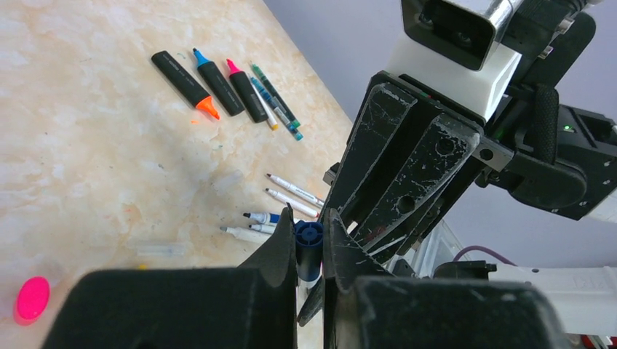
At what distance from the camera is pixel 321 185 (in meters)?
0.477

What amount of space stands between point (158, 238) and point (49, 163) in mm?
106

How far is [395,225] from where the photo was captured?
0.505 feet

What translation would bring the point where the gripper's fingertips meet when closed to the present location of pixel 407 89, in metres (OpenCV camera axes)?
(0.046, -0.061, 0.006)

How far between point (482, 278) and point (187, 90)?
0.407 metres

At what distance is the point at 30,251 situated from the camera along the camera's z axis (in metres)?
0.226

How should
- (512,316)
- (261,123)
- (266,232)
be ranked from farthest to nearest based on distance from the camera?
(261,123)
(266,232)
(512,316)

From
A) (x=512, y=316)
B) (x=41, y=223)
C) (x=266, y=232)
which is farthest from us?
(x=266, y=232)

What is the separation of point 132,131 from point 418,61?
28.2 cm

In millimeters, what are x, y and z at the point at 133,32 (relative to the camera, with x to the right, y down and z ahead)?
(-211, -167, 364)

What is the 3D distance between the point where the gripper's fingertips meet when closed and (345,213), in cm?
2.3

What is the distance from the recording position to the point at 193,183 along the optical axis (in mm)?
335

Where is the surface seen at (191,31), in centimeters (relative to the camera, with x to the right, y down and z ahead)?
(-16.7, -19.6, 42.8)

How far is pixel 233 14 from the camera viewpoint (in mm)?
507

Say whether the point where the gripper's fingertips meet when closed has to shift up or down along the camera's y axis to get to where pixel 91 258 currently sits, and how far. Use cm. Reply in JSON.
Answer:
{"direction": "down", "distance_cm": 4.8}

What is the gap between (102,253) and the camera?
0.834ft

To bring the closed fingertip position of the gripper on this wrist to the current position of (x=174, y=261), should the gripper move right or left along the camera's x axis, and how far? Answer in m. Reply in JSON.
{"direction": "left", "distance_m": 0.128}

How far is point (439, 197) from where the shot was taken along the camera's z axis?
17.9 cm

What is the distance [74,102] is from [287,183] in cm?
24.3

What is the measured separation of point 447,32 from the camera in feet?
0.432

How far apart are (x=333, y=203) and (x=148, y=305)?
13.6 cm

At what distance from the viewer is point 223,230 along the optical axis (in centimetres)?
33.5

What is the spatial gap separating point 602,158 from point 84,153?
0.394 meters

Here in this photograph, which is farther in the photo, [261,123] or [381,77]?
[261,123]

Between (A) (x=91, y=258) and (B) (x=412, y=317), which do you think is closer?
(B) (x=412, y=317)

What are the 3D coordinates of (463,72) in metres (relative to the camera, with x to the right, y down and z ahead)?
(0.069, -0.047, 0.144)

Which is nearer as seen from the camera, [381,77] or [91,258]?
[381,77]
